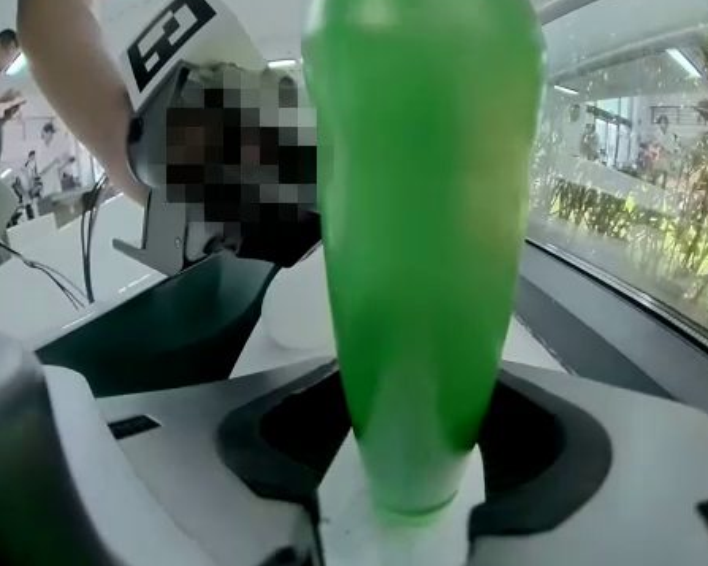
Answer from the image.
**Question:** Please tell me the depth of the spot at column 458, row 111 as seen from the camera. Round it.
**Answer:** I'd estimate 3cm.

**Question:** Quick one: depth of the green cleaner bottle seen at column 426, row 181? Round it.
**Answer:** The depth is 4cm.

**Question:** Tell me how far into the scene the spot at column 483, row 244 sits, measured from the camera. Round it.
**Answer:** Maybe 4cm.

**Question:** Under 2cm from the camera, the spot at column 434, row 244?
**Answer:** No.

